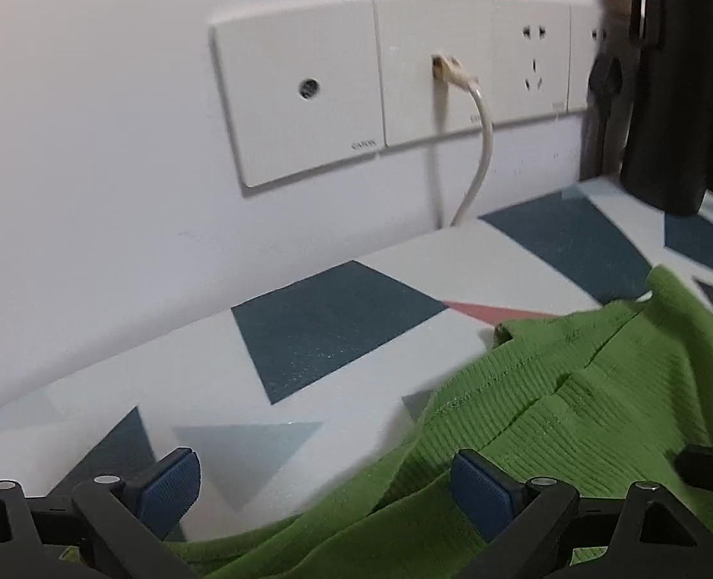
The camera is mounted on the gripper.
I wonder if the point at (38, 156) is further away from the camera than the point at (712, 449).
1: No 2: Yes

2

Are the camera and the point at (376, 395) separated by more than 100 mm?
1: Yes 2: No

1

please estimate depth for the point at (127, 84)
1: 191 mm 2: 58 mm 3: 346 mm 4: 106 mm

1

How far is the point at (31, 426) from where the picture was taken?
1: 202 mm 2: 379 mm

1

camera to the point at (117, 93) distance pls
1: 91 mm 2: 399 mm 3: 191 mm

3

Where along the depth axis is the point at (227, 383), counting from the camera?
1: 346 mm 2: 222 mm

2

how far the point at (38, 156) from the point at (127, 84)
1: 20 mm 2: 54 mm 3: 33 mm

2

